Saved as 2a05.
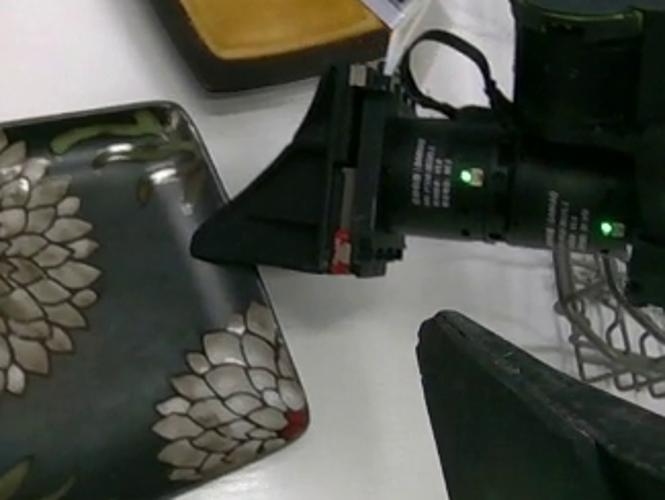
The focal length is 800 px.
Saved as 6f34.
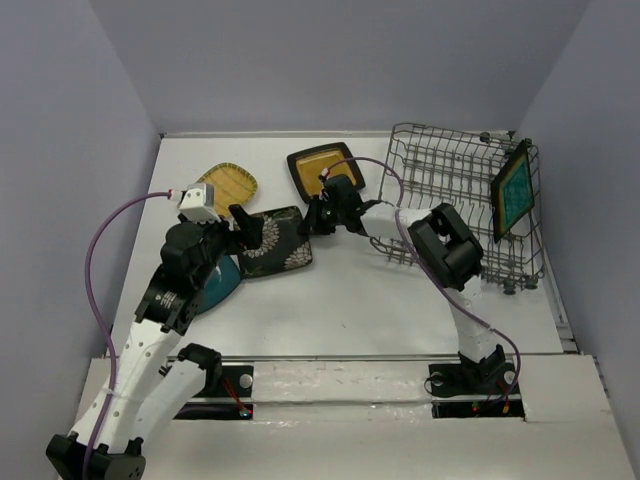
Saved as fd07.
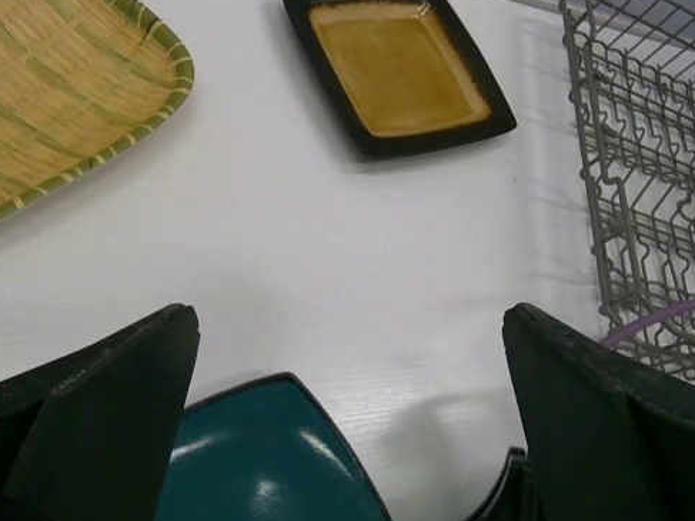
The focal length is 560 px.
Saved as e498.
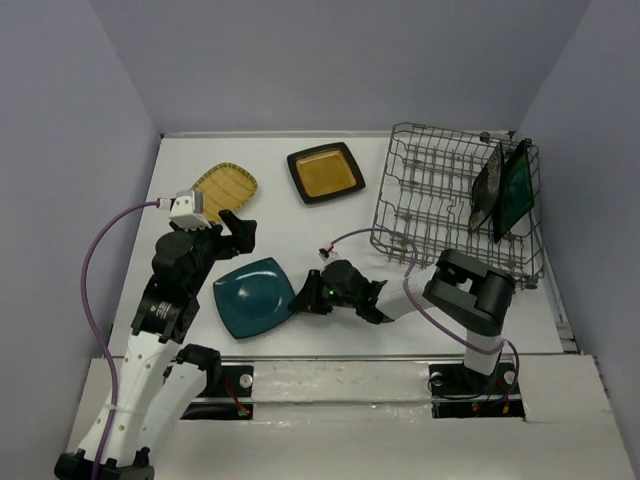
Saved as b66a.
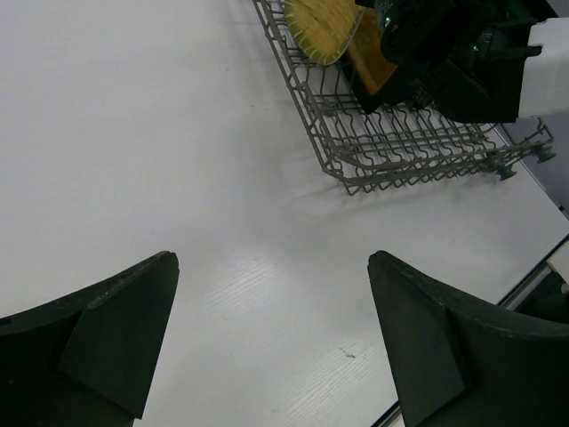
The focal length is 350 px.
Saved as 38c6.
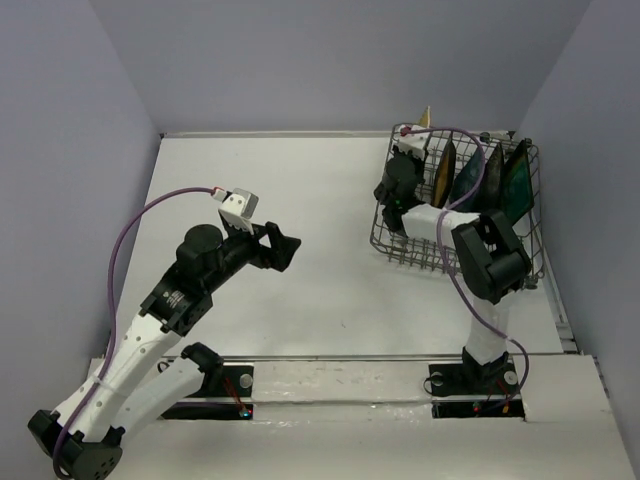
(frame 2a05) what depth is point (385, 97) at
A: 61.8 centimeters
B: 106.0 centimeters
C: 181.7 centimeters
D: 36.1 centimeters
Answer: D
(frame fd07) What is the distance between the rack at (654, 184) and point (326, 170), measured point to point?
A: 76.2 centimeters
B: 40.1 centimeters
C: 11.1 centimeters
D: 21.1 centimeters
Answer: B
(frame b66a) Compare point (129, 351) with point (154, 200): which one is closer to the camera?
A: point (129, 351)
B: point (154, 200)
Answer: A
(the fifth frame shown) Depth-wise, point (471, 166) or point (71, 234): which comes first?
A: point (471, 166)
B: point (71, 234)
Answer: B
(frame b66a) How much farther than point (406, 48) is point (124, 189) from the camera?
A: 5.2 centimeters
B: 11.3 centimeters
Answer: B
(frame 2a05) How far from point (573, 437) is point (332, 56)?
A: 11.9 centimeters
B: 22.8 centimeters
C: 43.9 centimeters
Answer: C
